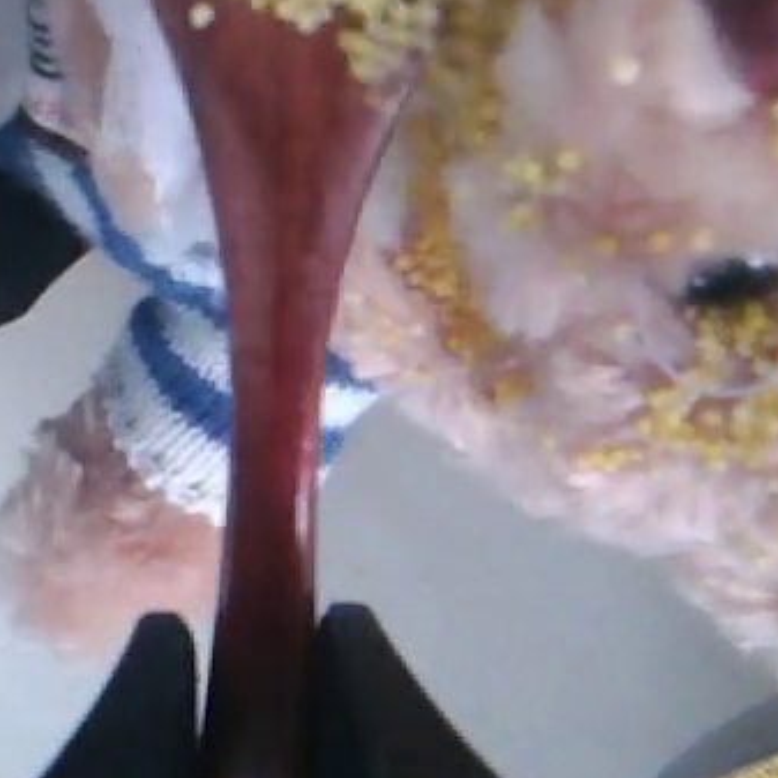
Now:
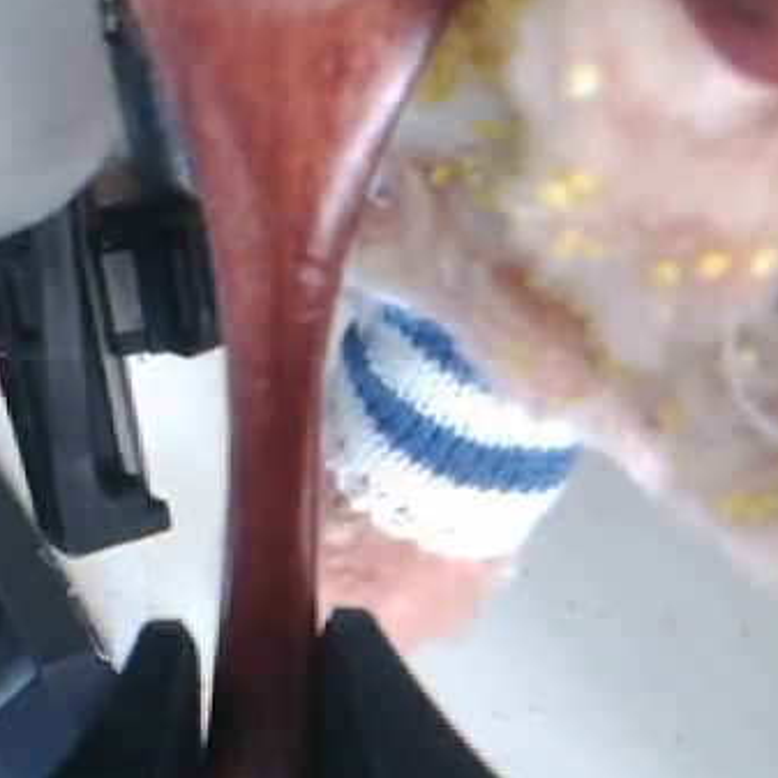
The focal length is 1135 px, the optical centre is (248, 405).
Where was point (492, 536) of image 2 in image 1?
hidden
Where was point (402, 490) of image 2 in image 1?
[198, 467]
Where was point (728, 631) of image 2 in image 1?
[426, 581]
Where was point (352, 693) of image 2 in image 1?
on the gripper
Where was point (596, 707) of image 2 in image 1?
hidden
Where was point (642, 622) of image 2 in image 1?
[351, 577]
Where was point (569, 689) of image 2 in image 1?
hidden
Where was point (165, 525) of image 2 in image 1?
out of view
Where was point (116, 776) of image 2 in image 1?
on the gripper
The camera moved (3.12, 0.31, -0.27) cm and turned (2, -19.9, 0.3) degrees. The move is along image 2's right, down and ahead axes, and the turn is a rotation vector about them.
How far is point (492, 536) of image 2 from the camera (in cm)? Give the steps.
In image 1: hidden, so can't triangulate
Depth ≈ 18.3 cm
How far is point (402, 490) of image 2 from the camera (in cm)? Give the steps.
In image 1: (198, 467)
Lens distortion: small
Without the rotation = (198, 467) rotated by (-2, 19.9, -0.3) degrees = (604, 510)
Shift in x = 604 − 402 = 202 px
Pixels from centre = 604 − 248 = 356 px
Depth = (focal length × move right − pixels from centre × move ahead) ÷ shift = (1135 × 3.12 − 356 × (-0.27)) ÷ 202 = (3541.2 − (-96.12)) ÷ 202 = 3637.32 ÷ 202 = 18.0 cm
